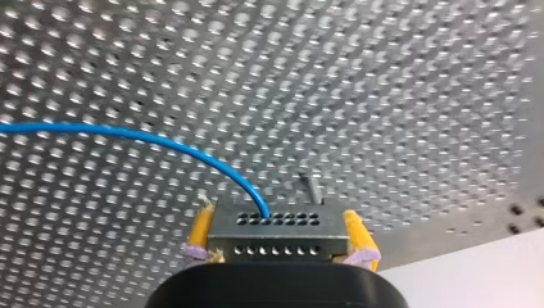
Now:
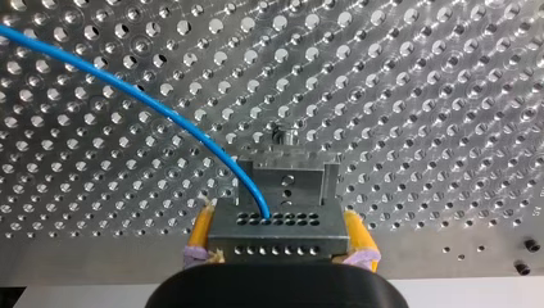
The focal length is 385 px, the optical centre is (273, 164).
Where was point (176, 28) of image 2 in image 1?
[216, 128]
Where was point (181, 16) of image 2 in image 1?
[219, 119]
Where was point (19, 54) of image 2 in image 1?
[105, 172]
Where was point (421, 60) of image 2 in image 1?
[397, 105]
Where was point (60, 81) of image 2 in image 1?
[138, 183]
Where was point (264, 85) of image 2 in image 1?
[287, 149]
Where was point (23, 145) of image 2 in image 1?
[115, 234]
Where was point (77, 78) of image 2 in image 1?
[150, 178]
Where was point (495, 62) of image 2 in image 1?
[451, 93]
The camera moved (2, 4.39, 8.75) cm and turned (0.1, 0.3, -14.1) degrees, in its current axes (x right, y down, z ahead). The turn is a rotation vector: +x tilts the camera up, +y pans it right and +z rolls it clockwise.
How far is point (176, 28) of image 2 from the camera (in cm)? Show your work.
In image 1: (216, 128)
Lens distortion: small
Without the rotation = (216, 128) rotated by (-0.1, -0.3, 14.1) degrees = (224, 116)
Shift in y = 116 − 28 = 88 px
Pixels from centre = 116 − 164 = -48 px
Depth = (focal length × move down − pixels from centre × move ahead) ÷ shift = (385 × 4.39 − (-48) × 8.75) ÷ 88 = (1690.15 − (-420)) ÷ 88 = 2110.15 ÷ 88 = 24.0 cm
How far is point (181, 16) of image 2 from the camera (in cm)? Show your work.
In image 1: (219, 119)
Lens distortion: small
Without the rotation = (219, 119) rotated by (-0.1, -0.3, 14.1) degrees = (229, 108)
Shift in y = 108 − 16 = 92 px
Pixels from centre = 108 − 164 = -56 px
Depth = (focal length × move down − pixels from centre × move ahead) ÷ shift = (385 × 4.39 − (-56) × 8.75) ÷ 92 = (1690.15 − (-490)) ÷ 92 = 2180.15 ÷ 92 = 23.7 cm
